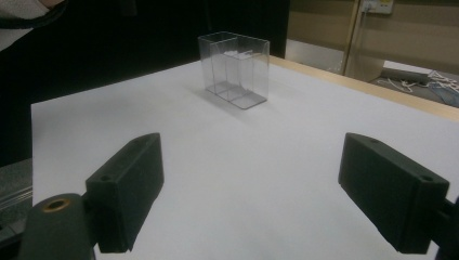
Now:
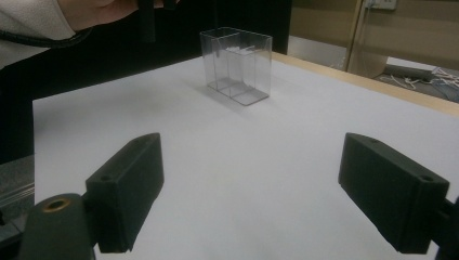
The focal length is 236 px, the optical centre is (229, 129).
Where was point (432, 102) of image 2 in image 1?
[428, 105]
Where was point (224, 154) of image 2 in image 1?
[222, 157]
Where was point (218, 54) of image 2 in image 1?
[216, 58]
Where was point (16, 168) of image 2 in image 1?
[13, 172]
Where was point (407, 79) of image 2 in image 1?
[404, 82]
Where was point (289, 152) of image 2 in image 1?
[287, 155]
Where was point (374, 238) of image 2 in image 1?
[371, 241]
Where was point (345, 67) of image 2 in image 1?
[343, 71]
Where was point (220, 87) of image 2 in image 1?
[218, 90]
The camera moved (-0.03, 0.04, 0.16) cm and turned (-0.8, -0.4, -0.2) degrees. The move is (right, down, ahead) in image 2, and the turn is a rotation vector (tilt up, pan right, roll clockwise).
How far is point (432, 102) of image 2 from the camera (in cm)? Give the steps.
Match in image 1: (428, 105)
Lens distortion: small
Without the rotation = (428, 105) rotated by (0.8, 0.4, 0.2) degrees = (431, 102)
Parallax in x = 431 - 432 = -1 px, too small to triangulate
Depth ≈ 39.1 cm
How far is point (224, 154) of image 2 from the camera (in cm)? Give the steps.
Match in image 1: (222, 157)
Lens distortion: small
Without the rotation = (222, 157) rotated by (0.8, 0.4, 0.2) degrees = (224, 154)
Parallax in x = 224 - 224 = 0 px, too small to triangulate
Depth ≈ 29.8 cm
